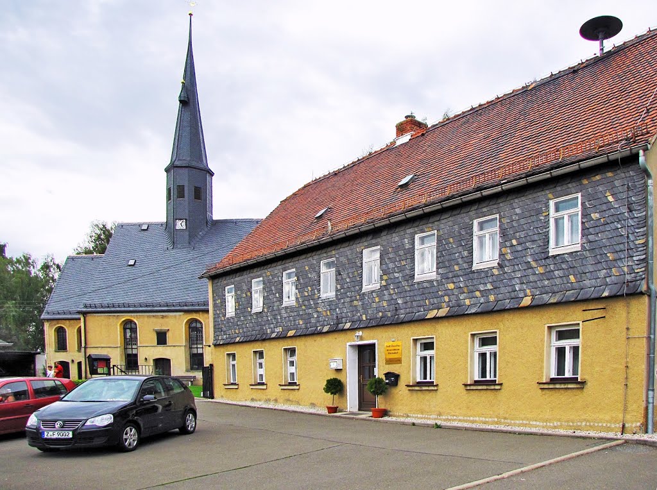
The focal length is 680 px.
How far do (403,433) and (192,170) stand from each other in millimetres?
36259

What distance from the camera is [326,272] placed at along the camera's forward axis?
2120cm

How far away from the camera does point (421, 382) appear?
1717 centimetres

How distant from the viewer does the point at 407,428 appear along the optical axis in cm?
1542

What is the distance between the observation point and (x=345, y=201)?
22.7 metres

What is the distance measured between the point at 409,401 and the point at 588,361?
17.8 feet

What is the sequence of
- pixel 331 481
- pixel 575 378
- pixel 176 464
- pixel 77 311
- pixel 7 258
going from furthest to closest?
pixel 7 258
pixel 77 311
pixel 575 378
pixel 176 464
pixel 331 481

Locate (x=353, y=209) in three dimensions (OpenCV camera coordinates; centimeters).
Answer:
(80, -112, 2130)

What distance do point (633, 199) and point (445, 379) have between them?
20.2 feet

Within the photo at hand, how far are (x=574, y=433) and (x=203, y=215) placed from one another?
38.5 m

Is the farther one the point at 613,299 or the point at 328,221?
the point at 328,221

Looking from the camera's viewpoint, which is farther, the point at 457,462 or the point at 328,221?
the point at 328,221

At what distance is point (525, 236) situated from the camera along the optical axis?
14.6m

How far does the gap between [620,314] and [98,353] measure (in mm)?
36247

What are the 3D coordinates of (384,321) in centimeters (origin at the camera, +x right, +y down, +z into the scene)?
(151, 205, 1830)

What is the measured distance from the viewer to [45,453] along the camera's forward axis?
41.0ft

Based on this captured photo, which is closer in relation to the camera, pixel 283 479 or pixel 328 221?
pixel 283 479

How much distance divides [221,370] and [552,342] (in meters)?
16.5

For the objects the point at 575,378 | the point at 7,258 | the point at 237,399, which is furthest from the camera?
the point at 7,258

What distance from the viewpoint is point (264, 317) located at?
24234 mm

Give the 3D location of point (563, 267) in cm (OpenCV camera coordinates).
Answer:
(476, 46, 1372)

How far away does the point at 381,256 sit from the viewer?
1877cm

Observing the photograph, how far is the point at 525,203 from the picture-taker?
14.7 m
